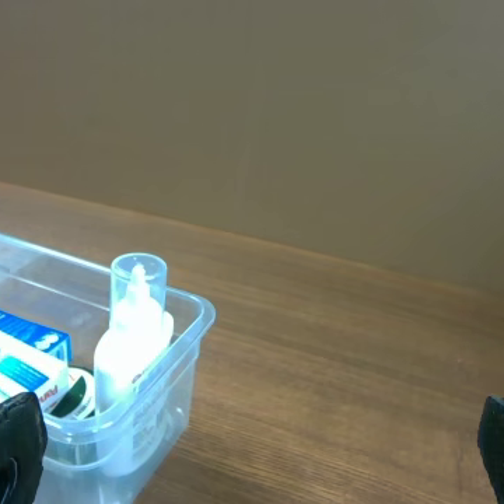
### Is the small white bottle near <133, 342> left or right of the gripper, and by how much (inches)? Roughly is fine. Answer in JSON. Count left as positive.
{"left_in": 3}

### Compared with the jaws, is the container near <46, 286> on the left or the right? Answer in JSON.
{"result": "left"}

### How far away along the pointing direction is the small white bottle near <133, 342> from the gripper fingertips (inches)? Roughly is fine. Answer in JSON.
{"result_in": 5}

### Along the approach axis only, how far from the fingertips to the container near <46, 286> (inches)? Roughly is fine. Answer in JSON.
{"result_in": 9}

